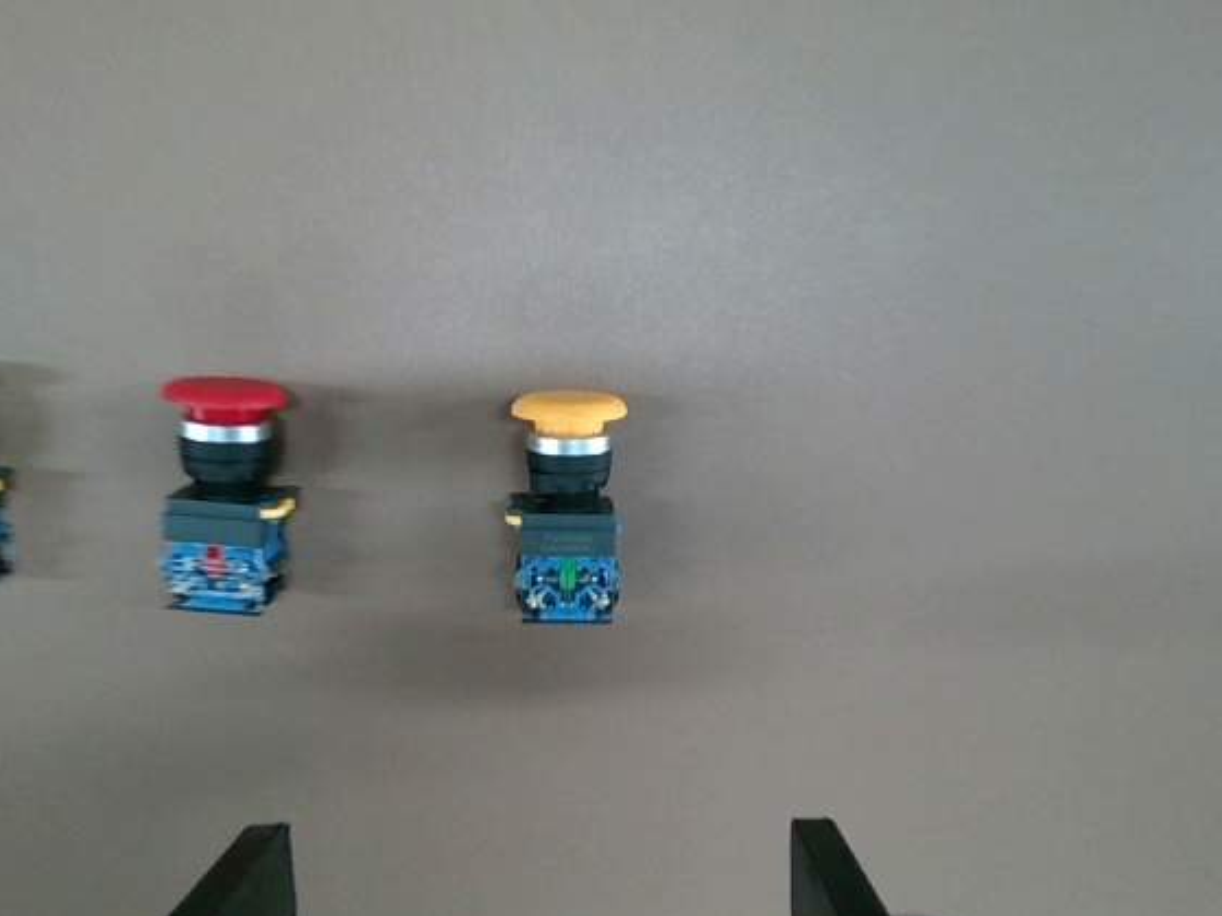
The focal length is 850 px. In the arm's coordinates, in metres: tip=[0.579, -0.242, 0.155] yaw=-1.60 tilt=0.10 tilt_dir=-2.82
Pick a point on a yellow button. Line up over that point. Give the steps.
Yellow button: at (567, 514)
Where the gripper would land: (549, 619)
Gap right in the picture ≈ 0.007 m
Gap up in the picture ≈ 0.037 m
Picture right, in the arm's axes = (cos(yaw), sin(yaw)) = (cos(-1.60), sin(-1.60)) = (-0.029, -1.000)
Picture up, in the arm's axes = (-sin(yaw), cos(yaw)) = (1.000, -0.029)
Move = gap right × picture right + gap up × picture up = 0.007 × (-0.029, -1.000) + 0.037 × (1.000, -0.029) = (0.037, -0.008) m
Target = tip + move = (0.579, -0.242) + (0.037, -0.008) = (0.616, -0.250) m
Distance to move = √(0.037² + (-0.008)²) = 0.038 m
Lined up already (within 0.02 m)? 0.038 ≥ 0.02, so no
